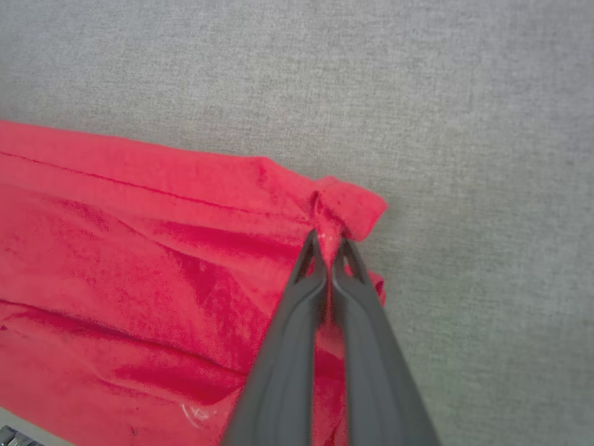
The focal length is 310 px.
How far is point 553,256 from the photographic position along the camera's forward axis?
12.0 centimetres

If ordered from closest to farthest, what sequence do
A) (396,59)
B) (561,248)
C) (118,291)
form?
(561,248), (396,59), (118,291)

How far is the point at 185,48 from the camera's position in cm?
18.7

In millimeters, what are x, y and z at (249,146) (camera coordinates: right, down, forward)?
(-25, -41, 164)

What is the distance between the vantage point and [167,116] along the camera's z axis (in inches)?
7.17

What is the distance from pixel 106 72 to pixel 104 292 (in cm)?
14.0

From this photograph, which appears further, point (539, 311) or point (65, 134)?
point (65, 134)

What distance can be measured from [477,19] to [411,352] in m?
0.166

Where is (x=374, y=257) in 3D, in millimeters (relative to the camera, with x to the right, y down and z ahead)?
(37, 17, 141)

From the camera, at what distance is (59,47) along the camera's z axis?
22.0 cm

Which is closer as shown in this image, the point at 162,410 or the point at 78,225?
the point at 162,410

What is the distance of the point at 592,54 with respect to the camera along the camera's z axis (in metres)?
0.123

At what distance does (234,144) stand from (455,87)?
0.116 meters

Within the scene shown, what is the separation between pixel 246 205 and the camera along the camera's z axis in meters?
0.148

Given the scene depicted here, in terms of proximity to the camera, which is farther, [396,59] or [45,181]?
[45,181]

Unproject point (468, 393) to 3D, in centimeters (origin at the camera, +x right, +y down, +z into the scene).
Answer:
(7.7, 7.7, 12.7)

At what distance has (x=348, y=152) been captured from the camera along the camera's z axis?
0.486ft

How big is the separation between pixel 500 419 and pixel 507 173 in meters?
0.110

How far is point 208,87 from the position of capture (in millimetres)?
177

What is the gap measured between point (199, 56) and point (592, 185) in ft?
0.706

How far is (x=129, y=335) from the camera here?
0.579 ft

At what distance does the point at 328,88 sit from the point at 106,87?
146 mm

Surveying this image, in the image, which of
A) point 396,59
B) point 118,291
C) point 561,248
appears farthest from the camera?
point 118,291
